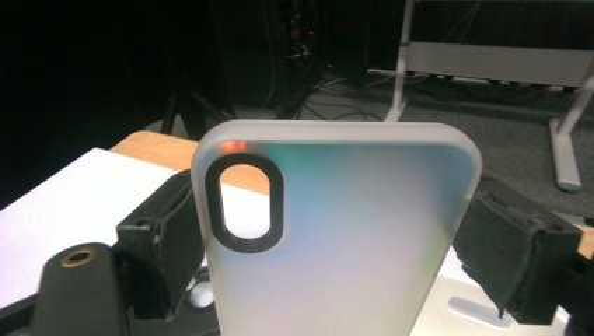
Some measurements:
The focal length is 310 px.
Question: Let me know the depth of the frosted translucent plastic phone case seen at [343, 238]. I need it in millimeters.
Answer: around 78 millimeters

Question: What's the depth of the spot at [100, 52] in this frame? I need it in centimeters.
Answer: around 119.7 centimeters

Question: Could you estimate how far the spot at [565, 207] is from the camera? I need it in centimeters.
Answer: around 115.1 centimeters

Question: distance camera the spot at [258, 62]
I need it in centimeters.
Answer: around 148.8 centimeters

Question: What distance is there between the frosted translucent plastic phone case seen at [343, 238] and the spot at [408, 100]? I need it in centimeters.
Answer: around 191.0 centimeters

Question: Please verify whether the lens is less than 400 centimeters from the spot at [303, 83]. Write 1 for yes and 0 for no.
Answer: 1

